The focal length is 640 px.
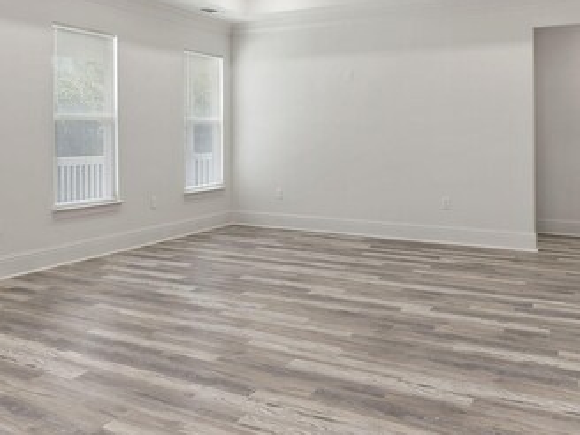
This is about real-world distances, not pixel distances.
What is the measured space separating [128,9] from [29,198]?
2.30 metres

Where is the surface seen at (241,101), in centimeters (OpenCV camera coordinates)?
(-66, -153, 829)

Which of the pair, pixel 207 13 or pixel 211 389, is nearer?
pixel 211 389

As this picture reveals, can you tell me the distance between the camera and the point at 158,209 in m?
7.01

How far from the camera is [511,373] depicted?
3.24 m

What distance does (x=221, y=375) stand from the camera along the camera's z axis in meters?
3.10

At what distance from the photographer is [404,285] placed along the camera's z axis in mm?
5119

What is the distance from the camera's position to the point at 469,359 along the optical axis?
135 inches

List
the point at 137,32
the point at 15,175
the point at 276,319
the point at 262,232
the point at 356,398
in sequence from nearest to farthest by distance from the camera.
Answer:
the point at 356,398, the point at 276,319, the point at 15,175, the point at 137,32, the point at 262,232

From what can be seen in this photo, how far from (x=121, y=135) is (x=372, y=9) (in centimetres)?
321

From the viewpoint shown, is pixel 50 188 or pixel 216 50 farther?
pixel 216 50

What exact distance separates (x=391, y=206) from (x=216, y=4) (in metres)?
3.05

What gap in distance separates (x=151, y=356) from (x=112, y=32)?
394 cm

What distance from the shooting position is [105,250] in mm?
6237

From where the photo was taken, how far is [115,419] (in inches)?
101

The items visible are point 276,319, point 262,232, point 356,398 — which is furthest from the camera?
point 262,232

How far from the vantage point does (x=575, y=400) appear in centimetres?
294

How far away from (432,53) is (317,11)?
1.40m

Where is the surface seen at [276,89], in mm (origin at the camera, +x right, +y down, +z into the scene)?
(-186, -1637, 8055)

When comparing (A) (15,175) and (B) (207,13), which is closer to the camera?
(A) (15,175)

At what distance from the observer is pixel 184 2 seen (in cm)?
669

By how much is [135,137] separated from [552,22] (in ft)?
14.5

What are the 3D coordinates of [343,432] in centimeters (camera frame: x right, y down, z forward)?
(20, 83, 255)
